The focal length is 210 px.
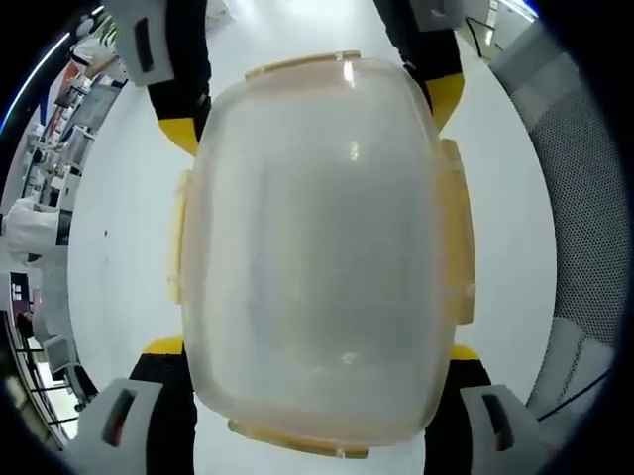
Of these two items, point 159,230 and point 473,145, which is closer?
point 473,145

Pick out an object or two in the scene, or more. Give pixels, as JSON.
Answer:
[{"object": "white table", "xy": [120, 247]}, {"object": "clear plastic container", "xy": [315, 247]}]

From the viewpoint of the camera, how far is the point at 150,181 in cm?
20.1

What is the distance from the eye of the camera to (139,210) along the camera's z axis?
20.1cm

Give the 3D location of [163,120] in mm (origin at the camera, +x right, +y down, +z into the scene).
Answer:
(-69, -57, 65)

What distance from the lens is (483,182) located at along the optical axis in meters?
0.115

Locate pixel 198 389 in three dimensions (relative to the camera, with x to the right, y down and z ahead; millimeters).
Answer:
(-48, 60, 62)

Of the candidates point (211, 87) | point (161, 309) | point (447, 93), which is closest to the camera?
point (447, 93)

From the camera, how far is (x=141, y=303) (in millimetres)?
183

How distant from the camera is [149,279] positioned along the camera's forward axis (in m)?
0.181

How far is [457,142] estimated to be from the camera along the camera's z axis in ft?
0.403

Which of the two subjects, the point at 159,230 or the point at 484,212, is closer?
the point at 484,212

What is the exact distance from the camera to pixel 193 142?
8.5 cm

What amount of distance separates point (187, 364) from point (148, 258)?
0.183 m

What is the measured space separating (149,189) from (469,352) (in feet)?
1.099

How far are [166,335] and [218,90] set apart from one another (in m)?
0.296

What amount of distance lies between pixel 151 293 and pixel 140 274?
34 millimetres

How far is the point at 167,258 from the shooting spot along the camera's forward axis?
0.174 meters
